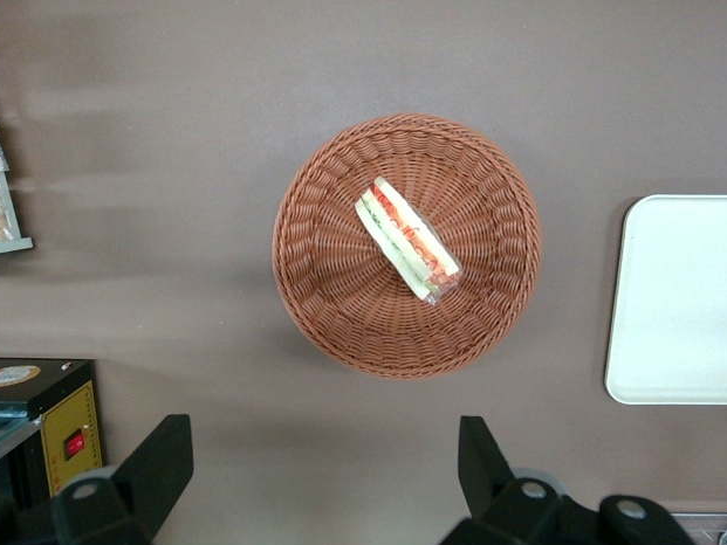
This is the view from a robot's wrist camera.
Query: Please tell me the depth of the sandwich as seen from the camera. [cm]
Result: 45.4 cm
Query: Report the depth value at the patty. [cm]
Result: This photo doesn't show any patty.
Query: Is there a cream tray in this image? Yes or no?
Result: yes
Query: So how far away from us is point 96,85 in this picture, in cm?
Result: 51.8 cm
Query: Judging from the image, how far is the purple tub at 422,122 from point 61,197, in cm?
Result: The camera can't see the purple tub from here.
